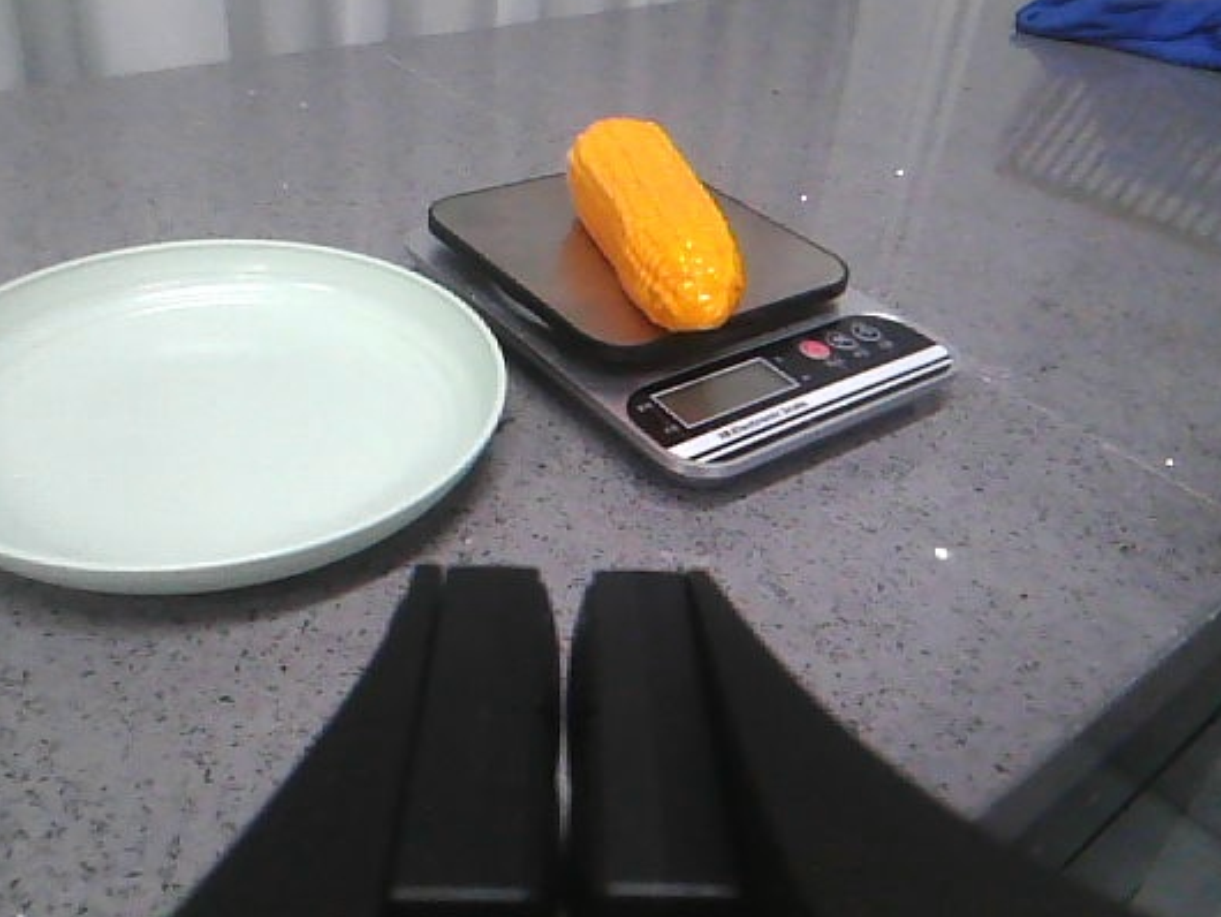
Let's figure out how wide the corn is. [cm]
4.6
Can you estimate how far the plate located at column 176, row 415 is from the corn located at column 646, row 208? [cm]
18.4
How far off is the plate located at column 176, row 415 from whoever took this picture? [cm]
39.5
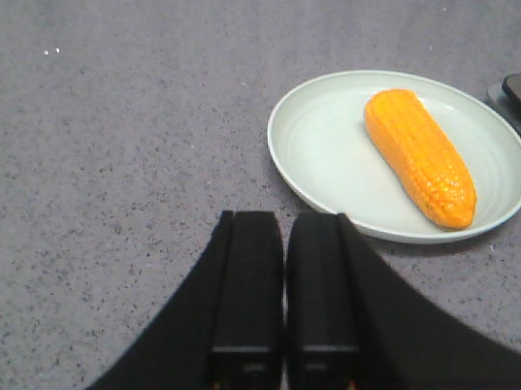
Can you estimate how far the corn located at column 407, row 137 is from the plate located at column 323, row 154? [cm]
7.0
How far off is the corn from whoever took this picture? [cm]
34.6
